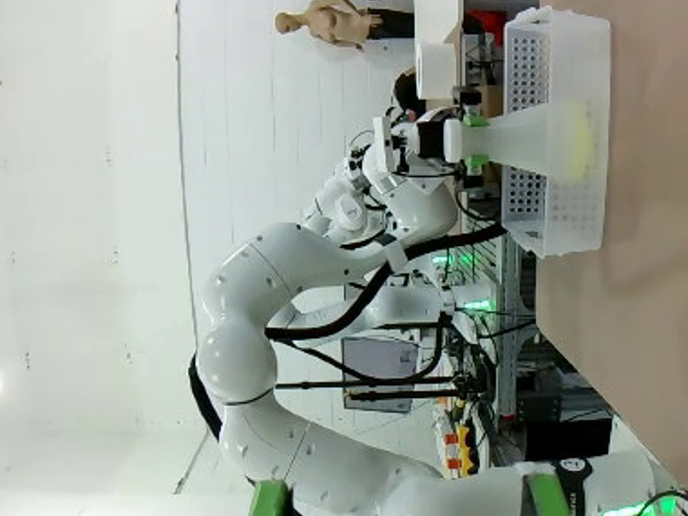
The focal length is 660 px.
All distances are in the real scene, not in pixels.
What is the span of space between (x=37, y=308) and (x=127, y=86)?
1587 millimetres

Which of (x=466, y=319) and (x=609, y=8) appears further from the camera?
(x=466, y=319)

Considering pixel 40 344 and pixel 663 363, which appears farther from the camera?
pixel 40 344

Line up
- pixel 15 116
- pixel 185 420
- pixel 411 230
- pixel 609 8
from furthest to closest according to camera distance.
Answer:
pixel 185 420
pixel 15 116
pixel 411 230
pixel 609 8

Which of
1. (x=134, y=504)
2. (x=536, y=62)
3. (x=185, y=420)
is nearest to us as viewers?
(x=536, y=62)

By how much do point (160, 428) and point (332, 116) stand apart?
240.2 cm

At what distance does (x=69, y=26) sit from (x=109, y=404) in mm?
2540

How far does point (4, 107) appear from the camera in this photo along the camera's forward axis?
3.845m

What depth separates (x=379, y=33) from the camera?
158.05 inches

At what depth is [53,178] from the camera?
3.967m

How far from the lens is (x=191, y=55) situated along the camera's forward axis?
3930mm

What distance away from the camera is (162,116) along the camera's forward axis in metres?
3.979

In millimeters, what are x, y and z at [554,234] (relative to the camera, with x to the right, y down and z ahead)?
(240, -30, 724)

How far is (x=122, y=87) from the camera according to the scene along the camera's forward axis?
391.5 centimetres

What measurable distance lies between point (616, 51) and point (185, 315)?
12.692 ft

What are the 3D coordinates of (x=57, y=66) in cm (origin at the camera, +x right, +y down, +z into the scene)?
(-184.4, -126.7, 384.0)

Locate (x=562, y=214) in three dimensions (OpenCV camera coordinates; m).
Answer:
(0.247, -0.053, 0.716)

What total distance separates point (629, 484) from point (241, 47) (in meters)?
3.693

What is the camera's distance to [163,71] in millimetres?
3928

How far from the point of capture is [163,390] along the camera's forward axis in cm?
428.0

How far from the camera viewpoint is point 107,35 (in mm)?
3844

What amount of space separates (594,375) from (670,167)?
11.92 inches

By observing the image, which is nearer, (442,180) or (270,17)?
(442,180)
